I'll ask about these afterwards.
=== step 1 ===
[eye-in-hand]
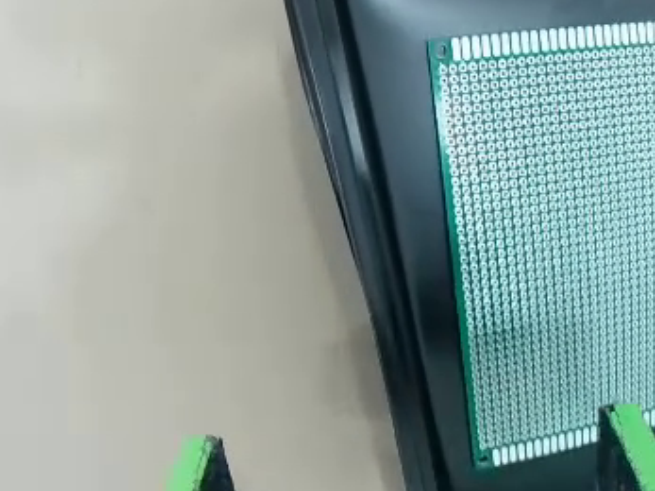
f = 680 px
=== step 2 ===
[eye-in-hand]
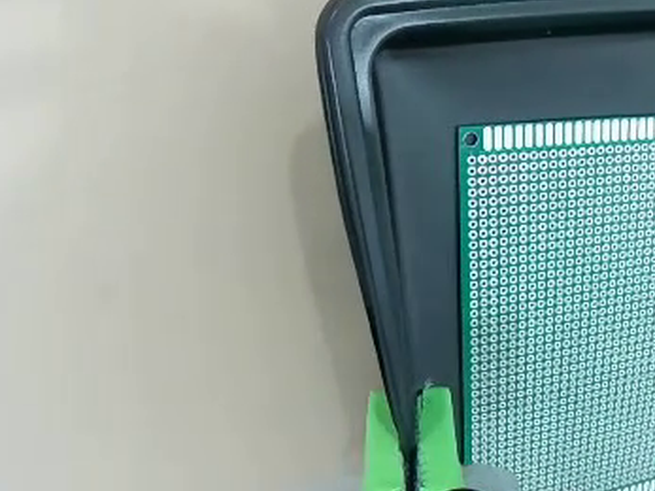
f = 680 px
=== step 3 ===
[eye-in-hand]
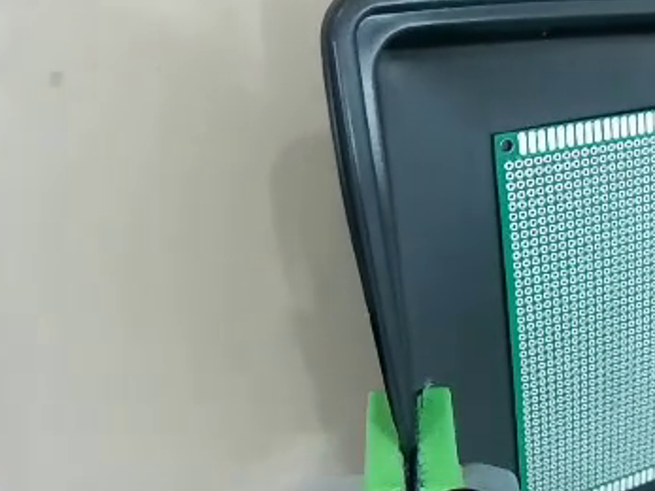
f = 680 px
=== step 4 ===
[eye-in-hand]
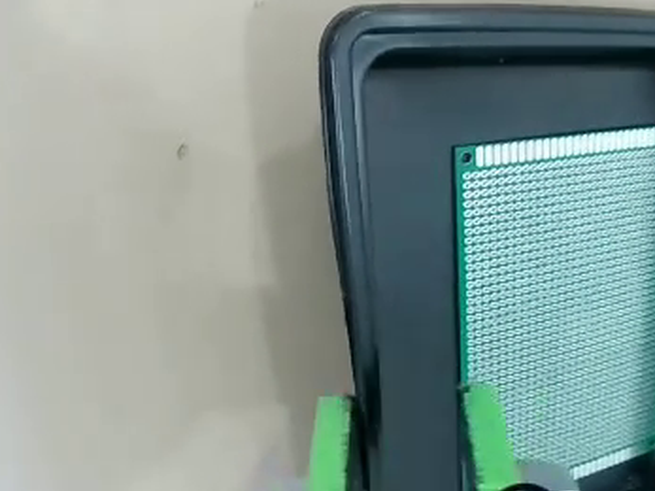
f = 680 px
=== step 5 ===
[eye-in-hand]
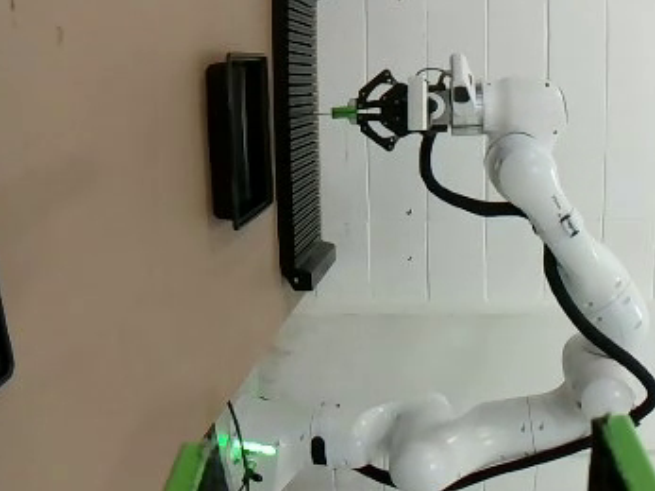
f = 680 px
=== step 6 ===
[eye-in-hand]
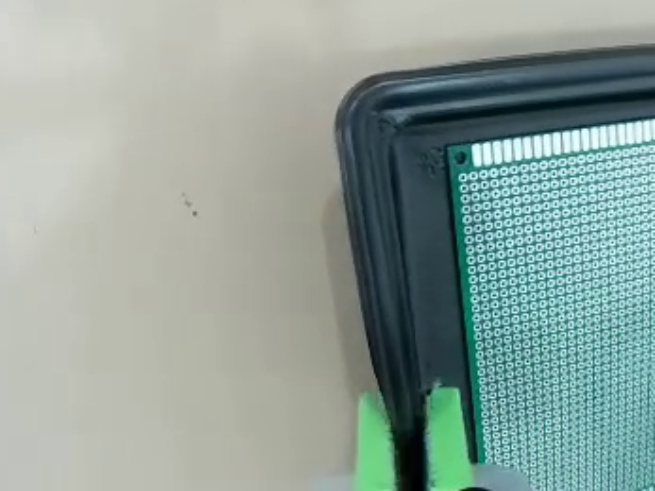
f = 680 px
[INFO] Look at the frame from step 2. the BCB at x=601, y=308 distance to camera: 14.7 centimeters.
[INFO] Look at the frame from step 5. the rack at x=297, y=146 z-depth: 99.2 centimeters.
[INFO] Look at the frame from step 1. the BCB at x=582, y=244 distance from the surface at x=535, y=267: 1.4 centimeters.
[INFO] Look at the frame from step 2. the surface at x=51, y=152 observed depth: 14.3 centimeters.
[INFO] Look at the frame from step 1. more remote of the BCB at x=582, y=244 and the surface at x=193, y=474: The BCB at x=582, y=244.
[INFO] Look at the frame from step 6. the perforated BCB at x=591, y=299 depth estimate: 15.4 centimeters.
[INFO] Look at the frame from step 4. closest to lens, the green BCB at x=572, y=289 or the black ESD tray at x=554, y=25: The black ESD tray.
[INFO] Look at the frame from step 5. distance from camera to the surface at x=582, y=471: 221.0 centimeters.
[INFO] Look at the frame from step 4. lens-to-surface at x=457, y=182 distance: 16.6 centimeters.
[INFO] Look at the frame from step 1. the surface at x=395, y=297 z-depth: 14.2 centimeters.
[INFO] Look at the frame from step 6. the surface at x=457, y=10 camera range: 14.0 centimeters.
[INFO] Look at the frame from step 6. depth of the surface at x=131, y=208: 14.3 centimeters.
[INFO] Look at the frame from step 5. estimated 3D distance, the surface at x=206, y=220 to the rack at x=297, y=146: 31.3 centimeters.
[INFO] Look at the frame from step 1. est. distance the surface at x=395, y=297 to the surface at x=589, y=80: 7.5 centimeters.
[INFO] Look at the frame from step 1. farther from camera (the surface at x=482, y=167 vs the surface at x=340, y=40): The surface at x=482, y=167.
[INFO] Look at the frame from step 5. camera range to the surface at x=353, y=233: 218.9 centimeters.
